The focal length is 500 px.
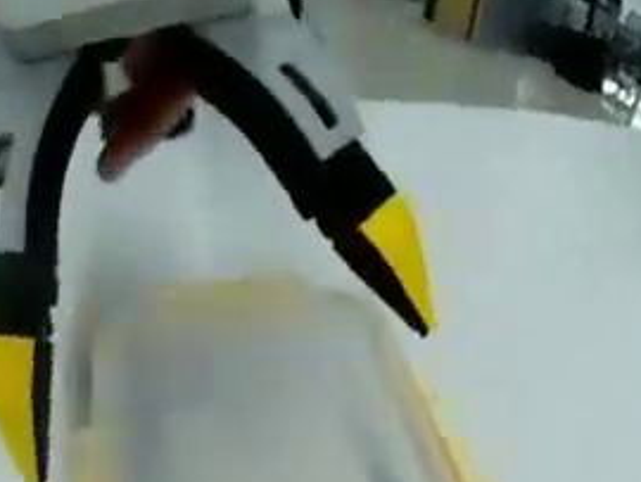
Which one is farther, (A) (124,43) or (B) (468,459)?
(B) (468,459)

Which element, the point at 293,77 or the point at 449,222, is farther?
the point at 449,222

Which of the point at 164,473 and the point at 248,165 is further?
the point at 248,165

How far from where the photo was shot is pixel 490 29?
451.7 centimetres

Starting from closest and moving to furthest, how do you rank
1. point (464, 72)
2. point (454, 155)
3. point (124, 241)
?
point (124, 241) → point (454, 155) → point (464, 72)

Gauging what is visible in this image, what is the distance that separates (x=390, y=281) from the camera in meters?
0.169

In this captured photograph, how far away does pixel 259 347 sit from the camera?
0.869 feet

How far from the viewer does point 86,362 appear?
242 millimetres

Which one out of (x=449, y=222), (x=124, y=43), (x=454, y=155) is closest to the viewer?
(x=124, y=43)

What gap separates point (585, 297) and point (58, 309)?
358 millimetres

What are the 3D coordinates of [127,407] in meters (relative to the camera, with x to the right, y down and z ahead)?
(-0.094, 0.080, 0.223)

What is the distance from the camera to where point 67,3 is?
0.107 m

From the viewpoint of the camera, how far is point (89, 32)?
0.124 metres

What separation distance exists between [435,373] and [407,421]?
1.49 inches

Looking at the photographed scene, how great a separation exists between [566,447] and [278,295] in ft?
0.615

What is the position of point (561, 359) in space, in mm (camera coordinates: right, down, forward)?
(150, 69, 280)

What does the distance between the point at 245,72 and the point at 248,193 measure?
0.794 ft

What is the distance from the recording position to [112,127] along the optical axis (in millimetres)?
177

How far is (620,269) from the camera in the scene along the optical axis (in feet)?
1.216

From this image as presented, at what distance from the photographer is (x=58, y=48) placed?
0.410 feet

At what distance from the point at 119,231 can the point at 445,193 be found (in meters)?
0.269

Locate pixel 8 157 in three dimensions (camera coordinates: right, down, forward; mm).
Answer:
(-91, -27, 127)

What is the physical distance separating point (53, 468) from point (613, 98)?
5.125 metres
